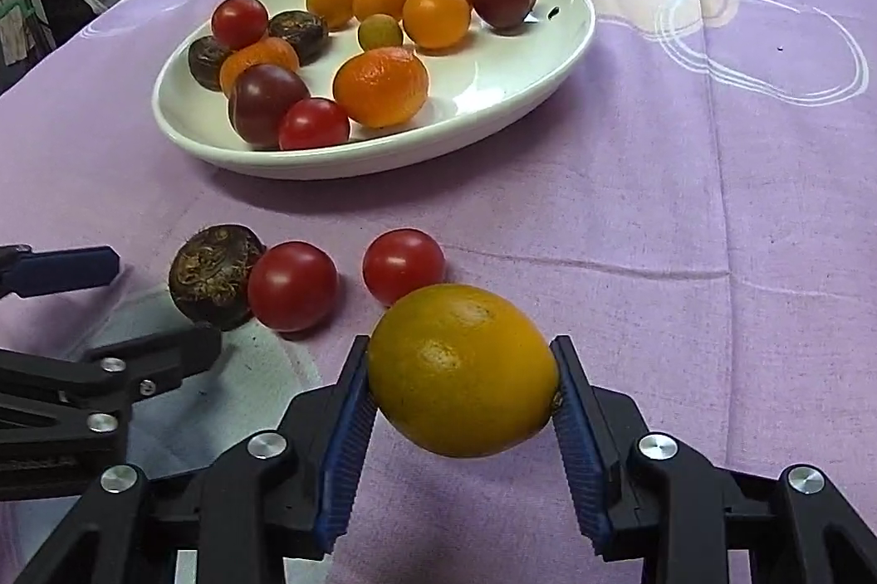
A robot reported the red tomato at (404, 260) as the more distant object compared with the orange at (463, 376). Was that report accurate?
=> yes
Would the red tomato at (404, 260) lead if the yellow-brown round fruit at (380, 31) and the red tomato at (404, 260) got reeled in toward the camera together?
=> yes
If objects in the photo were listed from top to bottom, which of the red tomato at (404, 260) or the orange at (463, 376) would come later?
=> the orange
